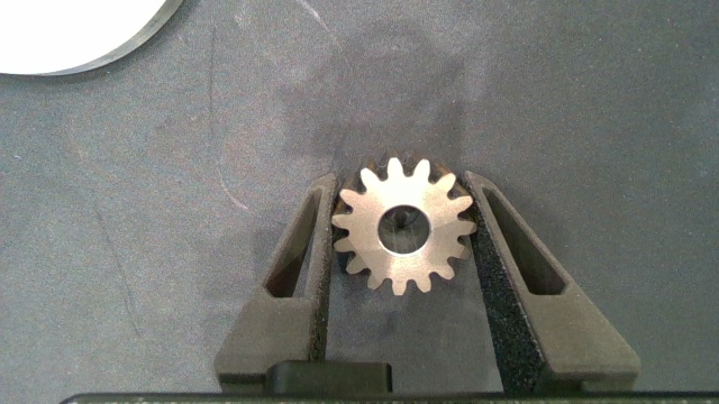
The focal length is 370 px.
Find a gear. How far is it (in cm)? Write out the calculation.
Pixel: (402, 223)
Edges: (398, 158), (409, 280)
Apparent size = √((409 − 398)² + (280 − 158)²) = 122 px
True size ≈ 3.7 cm
Depth = focal length × true size / apparent size = 370 × 3.7 / 122 = 11.2 cm
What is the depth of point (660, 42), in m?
0.113
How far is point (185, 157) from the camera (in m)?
0.130
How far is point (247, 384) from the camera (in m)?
0.065
